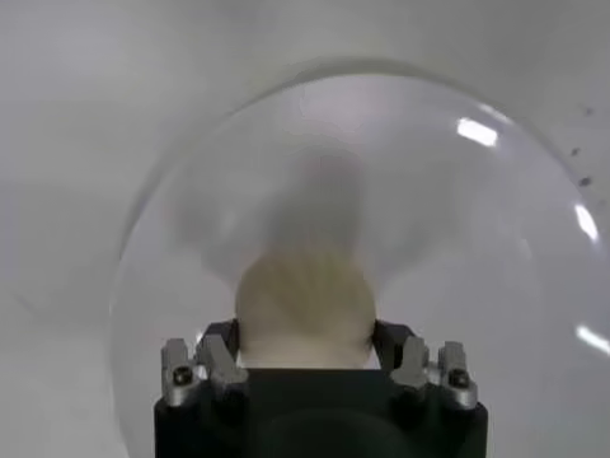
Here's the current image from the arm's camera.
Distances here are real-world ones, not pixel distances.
Input: I want to know how far the spot at pixel (498, 141) is from the spot at pixel (398, 396). Reply in plain English.
Output: ~18.4 centimetres
Input: Okay, the spot at pixel (370, 80) versus the spot at pixel (398, 396): which one's closer to the camera? Reply in plain English.
Output: It looks like the spot at pixel (398, 396) is nearer.
Input: Seen from the camera, which is farther off, the spot at pixel (606, 400) or the spot at pixel (230, 155)? Reply in plain English.
Output: The spot at pixel (606, 400) sits farther back.
Input: what is distance between the spot at pixel (606, 400) and the spot at pixel (230, 155)
Reply in plain English.
Output: 29.8 centimetres or so.
